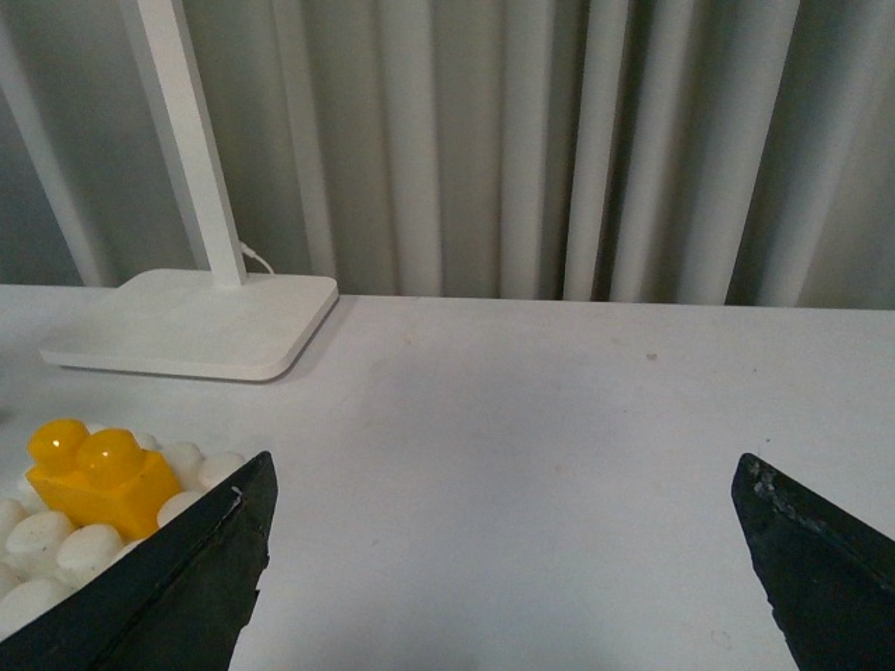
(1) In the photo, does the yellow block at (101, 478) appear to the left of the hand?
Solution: Yes.
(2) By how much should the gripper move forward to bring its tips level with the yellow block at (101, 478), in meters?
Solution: 0.108 m.
